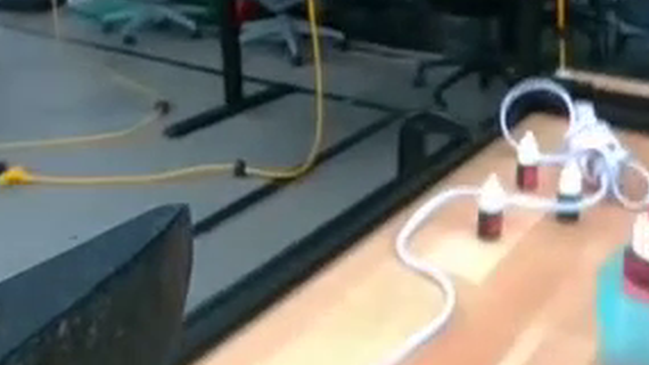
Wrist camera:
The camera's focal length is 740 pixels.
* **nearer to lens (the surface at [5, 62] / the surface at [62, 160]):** the surface at [62, 160]
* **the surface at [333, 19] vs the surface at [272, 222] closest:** the surface at [272, 222]
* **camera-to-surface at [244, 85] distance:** 343 cm
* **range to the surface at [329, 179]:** 257 cm
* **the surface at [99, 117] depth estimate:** 311 cm
